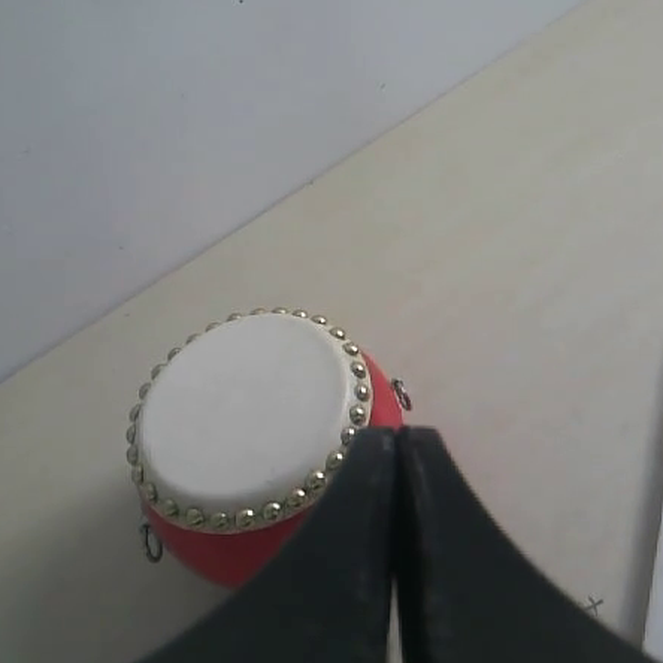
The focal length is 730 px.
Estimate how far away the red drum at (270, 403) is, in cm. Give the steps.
Actual span: about 15.2 cm
Opposite edges: (142, 535), (342, 330)
Apparent span = sqrt((342 - 142)^2 + (535 - 330)^2) = 286 px
Depth = focal length * actual span / apparent span = 730 * 15.2 / 286 = 38.8 cm
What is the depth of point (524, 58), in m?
0.70
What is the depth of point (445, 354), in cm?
49.2
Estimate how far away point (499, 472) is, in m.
0.43
